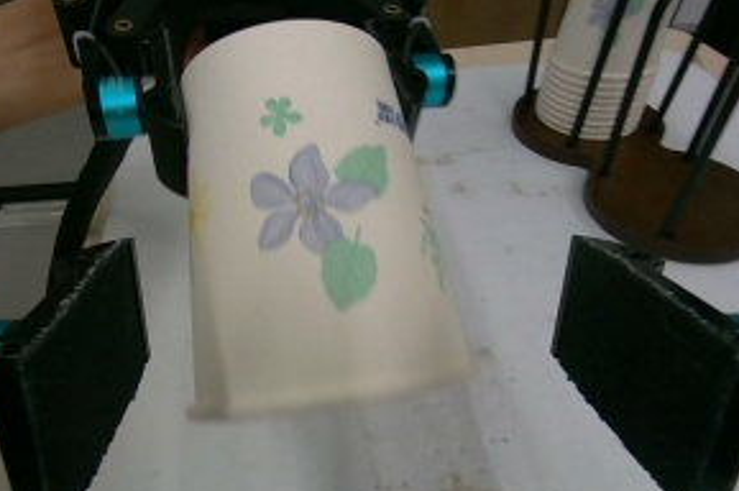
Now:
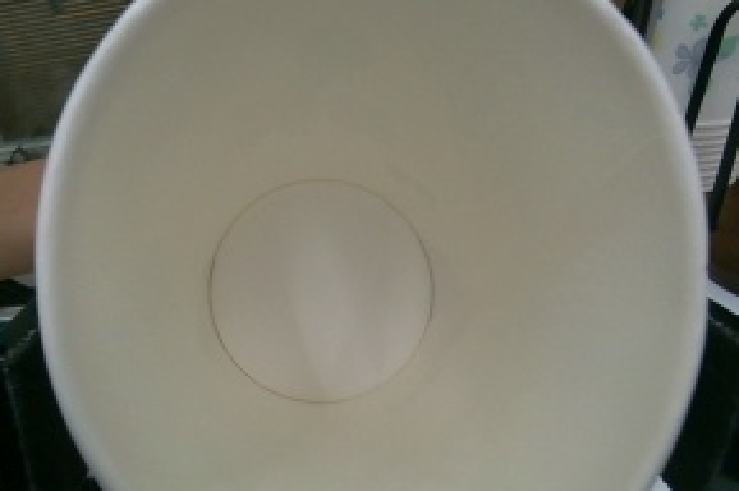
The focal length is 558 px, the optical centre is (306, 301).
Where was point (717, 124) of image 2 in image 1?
[618, 77]
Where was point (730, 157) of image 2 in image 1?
[624, 110]
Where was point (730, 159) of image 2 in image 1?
[624, 113]
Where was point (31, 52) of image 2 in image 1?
out of view
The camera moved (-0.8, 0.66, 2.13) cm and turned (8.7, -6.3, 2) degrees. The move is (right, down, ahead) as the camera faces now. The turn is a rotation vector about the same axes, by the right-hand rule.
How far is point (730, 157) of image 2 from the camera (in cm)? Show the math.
In image 1: (624, 110)
Lens distortion: small
Without the rotation = (624, 110) rotated by (-8.7, 6.3, -2) degrees = (689, 179)
Parallax in x = 689 − 730 = -41 px
Pixels from centre = 689 − 306 = 383 px
Depth = (focal length × move right − pixels from centre × move ahead) ÷ parallax = (558 × (-0.8) − 383 × 2.13) ÷ (-41) = (-446.4 − 815.79) ÷ (-41) = -1262.19 ÷ (-41) = 30.8 cm
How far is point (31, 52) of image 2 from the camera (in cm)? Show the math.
In image 1: out of view, so can't triangulate
Depth by eye ≈ 207.1 cm
